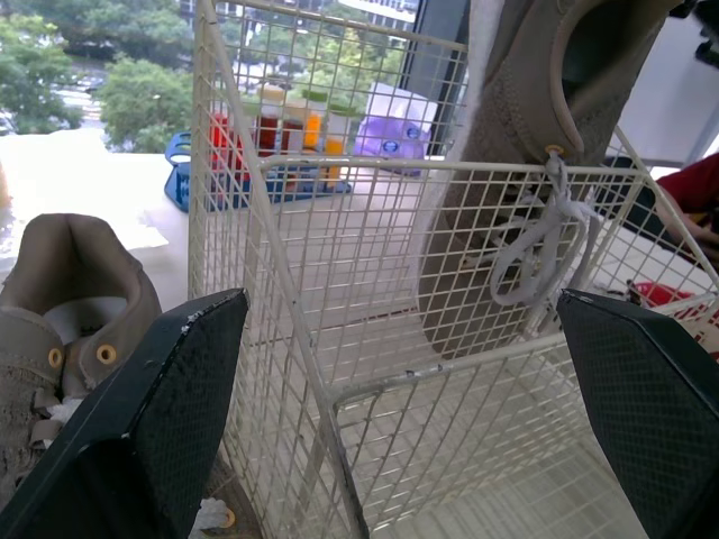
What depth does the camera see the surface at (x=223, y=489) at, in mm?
216 mm
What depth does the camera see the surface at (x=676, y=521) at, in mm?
62 mm
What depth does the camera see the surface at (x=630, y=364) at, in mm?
74 mm
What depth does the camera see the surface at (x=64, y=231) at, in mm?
224 mm
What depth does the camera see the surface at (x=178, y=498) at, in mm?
65 mm
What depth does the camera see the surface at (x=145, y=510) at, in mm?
59 mm
